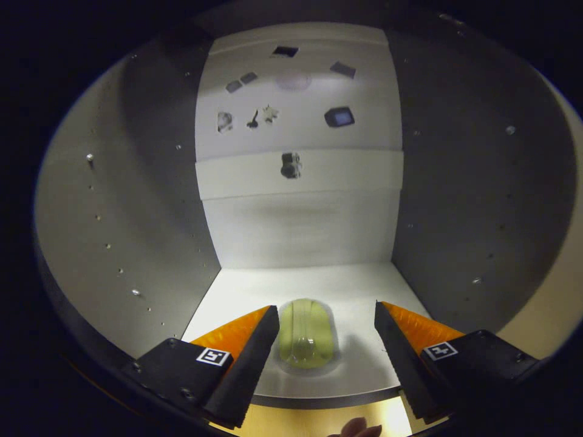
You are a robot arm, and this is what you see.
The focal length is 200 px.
How far apart, point to point, are the spot at pixel (235, 99) and the spot near (308, 285) in inches?
15.1
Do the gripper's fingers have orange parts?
Yes, both fingers have orange parts.
What depth would a depth sensor at the camera report for the spot at pixel (427, 244) in inches?
9.1
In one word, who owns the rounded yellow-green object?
Unknown; the photo can't show that.
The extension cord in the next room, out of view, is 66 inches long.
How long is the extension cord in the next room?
66 inches
Could you check if the spot at pixel (401, 208) is closer to the camera than 6.8 inches?
No
What's farther from the viewpoint: the spot at pixel (401, 294) or the spot near (308, 285)?
spot near (308, 285)
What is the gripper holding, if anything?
Nothing, as far as can be seen.
